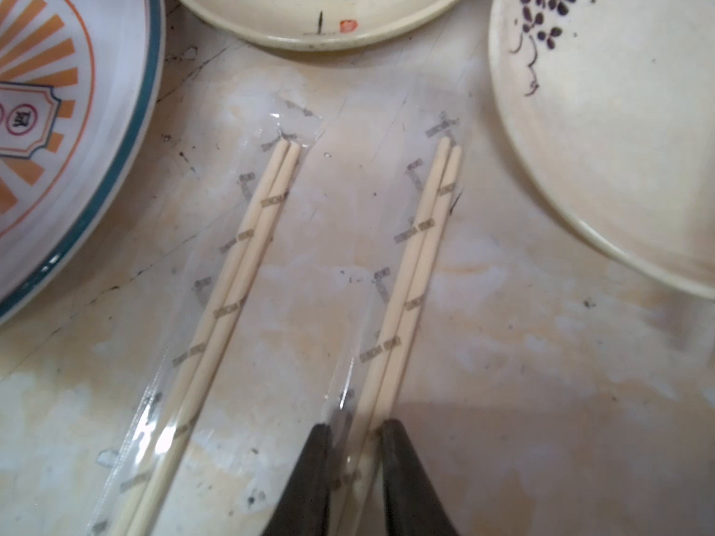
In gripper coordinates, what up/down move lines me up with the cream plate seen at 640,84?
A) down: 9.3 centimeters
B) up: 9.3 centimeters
B) up: 9.3 centimeters

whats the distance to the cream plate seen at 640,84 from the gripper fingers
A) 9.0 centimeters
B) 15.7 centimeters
B) 15.7 centimeters

